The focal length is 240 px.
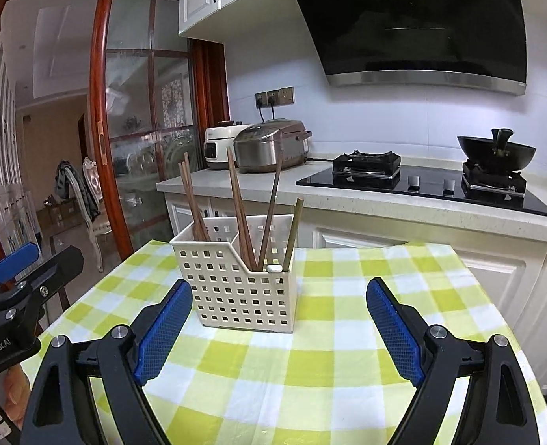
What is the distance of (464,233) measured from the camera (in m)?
0.429

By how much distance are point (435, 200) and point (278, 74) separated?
1076 millimetres

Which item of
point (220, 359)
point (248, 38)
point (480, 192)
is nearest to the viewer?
point (220, 359)

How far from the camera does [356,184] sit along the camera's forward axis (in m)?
0.670

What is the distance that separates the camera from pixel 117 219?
3.488 feet

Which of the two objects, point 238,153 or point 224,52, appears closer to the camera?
point 238,153

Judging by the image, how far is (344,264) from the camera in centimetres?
46.7

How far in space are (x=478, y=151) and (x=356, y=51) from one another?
605 millimetres

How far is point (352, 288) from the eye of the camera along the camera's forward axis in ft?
1.296

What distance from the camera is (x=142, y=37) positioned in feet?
3.098

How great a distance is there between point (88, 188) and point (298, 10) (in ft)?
9.776

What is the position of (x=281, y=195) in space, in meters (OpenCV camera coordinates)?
(0.023, -0.076, 0.684)

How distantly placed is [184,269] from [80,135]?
5926 millimetres

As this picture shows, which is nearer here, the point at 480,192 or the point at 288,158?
the point at 480,192

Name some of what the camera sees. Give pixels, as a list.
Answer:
- chopsticks [239, 210]

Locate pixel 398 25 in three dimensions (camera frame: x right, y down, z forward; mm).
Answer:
(450, -717, 576)

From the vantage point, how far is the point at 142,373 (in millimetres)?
61

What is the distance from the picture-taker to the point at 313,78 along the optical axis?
1.063 m
